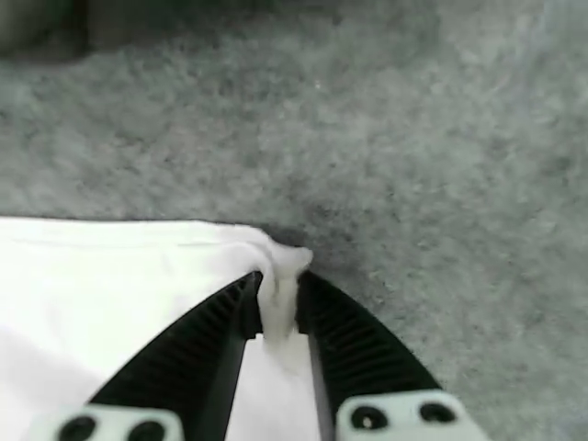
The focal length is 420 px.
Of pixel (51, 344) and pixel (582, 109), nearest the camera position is pixel (582, 109).
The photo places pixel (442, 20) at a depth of 8.9 cm.
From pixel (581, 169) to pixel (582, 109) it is 1.5 cm.
